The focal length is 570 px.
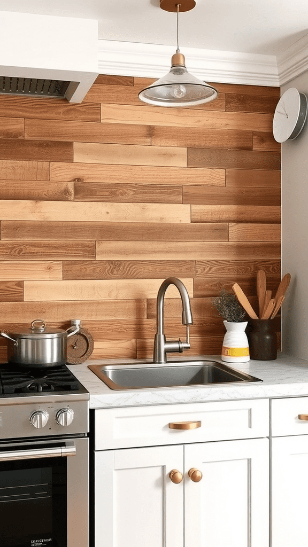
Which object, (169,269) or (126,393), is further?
(169,269)

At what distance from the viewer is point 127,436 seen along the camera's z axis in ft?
6.50

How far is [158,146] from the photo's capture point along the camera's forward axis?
2.66 meters

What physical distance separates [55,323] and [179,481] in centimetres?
91

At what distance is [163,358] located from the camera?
2.49m

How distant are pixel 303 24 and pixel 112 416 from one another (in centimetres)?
175

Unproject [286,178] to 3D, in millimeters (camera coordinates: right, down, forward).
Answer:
(648, -468, 2770)

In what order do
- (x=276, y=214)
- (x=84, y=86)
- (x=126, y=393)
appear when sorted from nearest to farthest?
(x=126, y=393) → (x=84, y=86) → (x=276, y=214)

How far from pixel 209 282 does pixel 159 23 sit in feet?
3.86

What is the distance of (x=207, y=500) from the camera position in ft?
6.74

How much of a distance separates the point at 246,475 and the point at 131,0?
5.98 ft

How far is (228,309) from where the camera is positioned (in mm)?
2629

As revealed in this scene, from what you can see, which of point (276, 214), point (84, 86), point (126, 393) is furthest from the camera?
point (276, 214)

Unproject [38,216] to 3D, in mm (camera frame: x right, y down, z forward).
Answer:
(-513, -253, 2516)

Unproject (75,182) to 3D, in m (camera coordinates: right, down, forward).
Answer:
(-0.35, -0.41, 2.56)

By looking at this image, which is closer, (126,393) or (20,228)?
(126,393)

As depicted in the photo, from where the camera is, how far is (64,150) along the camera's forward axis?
2.54 m

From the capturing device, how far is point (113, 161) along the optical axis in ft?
8.55

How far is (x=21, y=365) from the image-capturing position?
7.13 feet

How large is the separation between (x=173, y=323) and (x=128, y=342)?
236 mm

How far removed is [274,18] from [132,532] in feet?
6.68

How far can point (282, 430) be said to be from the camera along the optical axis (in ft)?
6.95

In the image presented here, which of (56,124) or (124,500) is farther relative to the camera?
(56,124)
